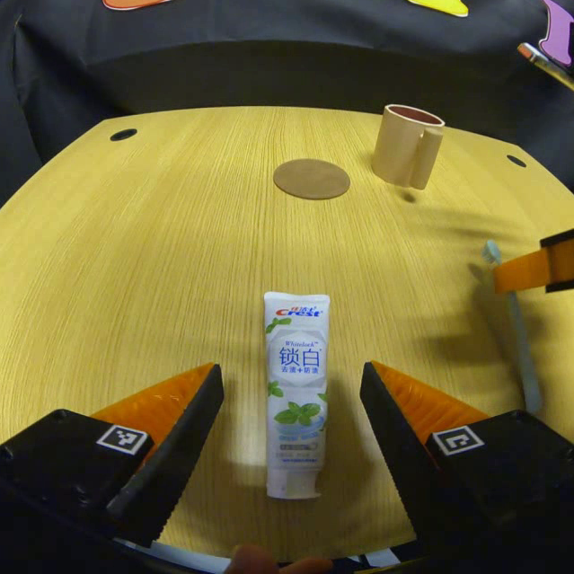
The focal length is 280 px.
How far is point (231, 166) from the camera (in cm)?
31.0
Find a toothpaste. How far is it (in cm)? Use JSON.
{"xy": [295, 312], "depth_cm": 16.7}
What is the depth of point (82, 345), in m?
0.150
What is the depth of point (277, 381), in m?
0.133
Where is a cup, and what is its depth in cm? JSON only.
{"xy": [410, 132], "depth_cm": 25.4}
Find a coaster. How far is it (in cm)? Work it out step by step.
Location: (306, 177)
Edge pixels: (273, 179), (348, 179)
Span in the image = 348 - 273 = 75 px
Physical span ≈ 8.3 cm
Distance from the camera = focal length · physical span / span in the image = 280 · 8.3 / 75 = 31.0 cm
